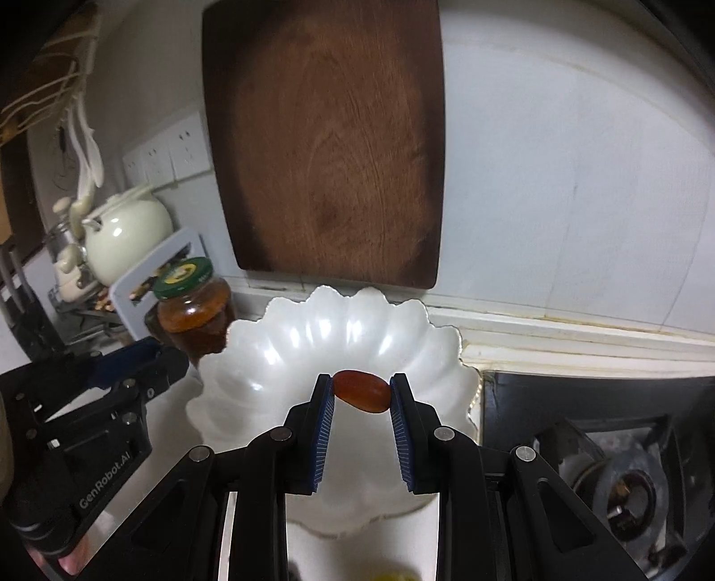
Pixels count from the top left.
In this picture, how far from the camera is pixel x=530, y=302 in meters?
0.303 meters
Which has the larger depth value, pixel x=336, y=362 or pixel x=435, y=202?
Pixel x=336, y=362
What's the range from the camera to pixel x=348, y=335 in meters?
0.351 meters
From this vantage point, how far off is pixel x=224, y=340 in meters?
0.302 meters
Can you tell how far pixel x=487, y=312 is from the camera in meters?
0.331 meters
What is the depth value of pixel x=181, y=275 in meters?
0.272 meters
